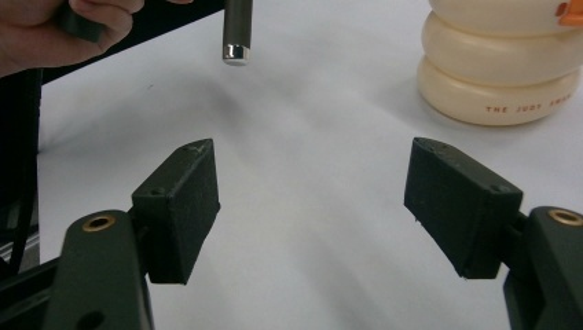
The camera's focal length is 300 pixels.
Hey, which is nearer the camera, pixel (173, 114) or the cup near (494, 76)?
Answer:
the cup near (494, 76)
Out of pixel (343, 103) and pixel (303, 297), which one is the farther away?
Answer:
pixel (343, 103)
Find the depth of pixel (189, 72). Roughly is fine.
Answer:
14 inches
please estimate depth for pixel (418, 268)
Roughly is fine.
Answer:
6 inches
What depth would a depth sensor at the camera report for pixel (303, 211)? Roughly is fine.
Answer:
8 inches
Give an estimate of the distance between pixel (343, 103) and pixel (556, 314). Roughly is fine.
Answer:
9 inches
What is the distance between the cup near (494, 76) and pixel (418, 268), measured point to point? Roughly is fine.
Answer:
5 inches
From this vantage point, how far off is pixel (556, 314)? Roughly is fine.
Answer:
2 inches
